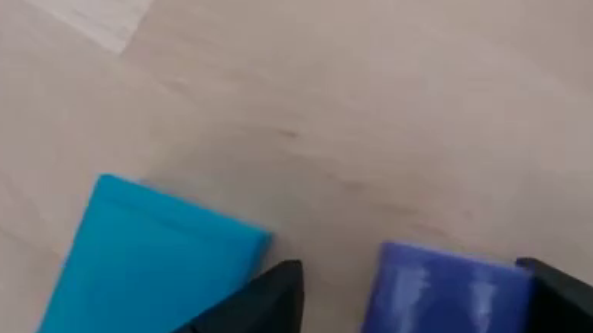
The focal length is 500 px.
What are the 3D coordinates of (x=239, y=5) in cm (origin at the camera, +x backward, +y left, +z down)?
(-11.9, 1.2, -3.7)

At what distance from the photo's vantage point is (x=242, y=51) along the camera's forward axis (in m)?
0.117

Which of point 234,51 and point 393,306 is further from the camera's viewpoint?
point 234,51

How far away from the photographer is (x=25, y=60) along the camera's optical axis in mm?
123

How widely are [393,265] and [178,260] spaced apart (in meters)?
0.041

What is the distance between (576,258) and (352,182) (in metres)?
0.054

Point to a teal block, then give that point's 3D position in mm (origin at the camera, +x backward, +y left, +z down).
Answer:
[142, 292], at (-97, 28, 24)

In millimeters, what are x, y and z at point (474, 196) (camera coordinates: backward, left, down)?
(-107, -40, 7)

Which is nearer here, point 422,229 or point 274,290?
point 274,290

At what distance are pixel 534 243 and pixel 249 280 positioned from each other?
63 mm

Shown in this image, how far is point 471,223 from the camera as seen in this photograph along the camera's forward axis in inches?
4.20

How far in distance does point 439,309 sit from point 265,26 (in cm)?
7.4

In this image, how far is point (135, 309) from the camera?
9.7 cm

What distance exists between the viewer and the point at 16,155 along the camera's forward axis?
4.75 inches

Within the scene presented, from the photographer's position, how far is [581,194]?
0.104 m

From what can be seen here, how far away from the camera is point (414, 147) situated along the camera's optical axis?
0.361ft

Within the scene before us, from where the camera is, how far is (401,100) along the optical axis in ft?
0.367
